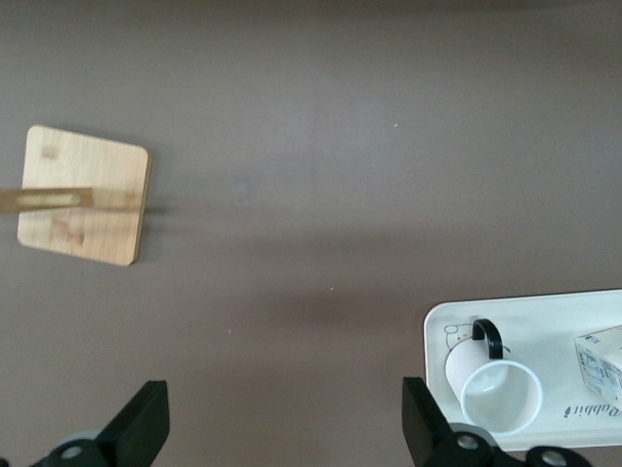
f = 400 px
[request] Pixel (451,92) is how far from the camera? A rough figure will do.
[reply] Approximately 50 cm
[request] what depth is pixel (406,257) at
A rough figure will do.
[reply] Approximately 52 cm
[request] what depth is pixel (307,314) at
A rough figure will do.
[reply] Approximately 54 cm
[request] What's the as-the-crow-flies distance from pixel (585,212) to pixel (314,422)? A rough figure will do.
[reply] Approximately 46 cm
[request] Can you tell how far pixel (314,422) is from the camera? A rough figure will do.
[reply] Approximately 56 cm
[request] Now find how far pixel (307,314) is from pixel (115,190). A rough figure will do.
[reply] Approximately 30 cm
[request] Let me know whether pixel (472,128) is farther from the camera than 83 cm. (Y/N)
[reply] N
